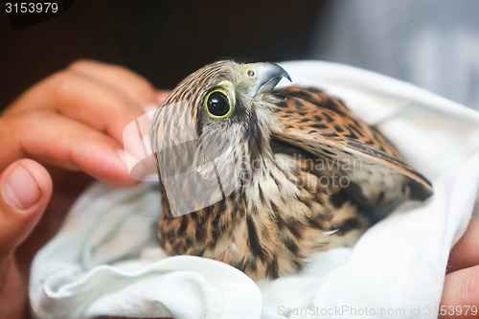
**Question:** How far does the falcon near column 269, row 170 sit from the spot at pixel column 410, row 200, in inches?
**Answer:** About 2.7 inches apart.

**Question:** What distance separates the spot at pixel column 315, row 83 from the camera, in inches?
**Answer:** Around 9.6 inches.

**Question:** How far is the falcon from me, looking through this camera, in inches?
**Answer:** Somewhere near 7.8 inches.

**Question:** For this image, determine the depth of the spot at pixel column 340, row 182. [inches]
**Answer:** 8.3 inches or so.

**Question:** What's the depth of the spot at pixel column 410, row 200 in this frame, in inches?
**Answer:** I'd say 8.9 inches.

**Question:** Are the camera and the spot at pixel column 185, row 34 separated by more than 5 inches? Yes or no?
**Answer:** yes

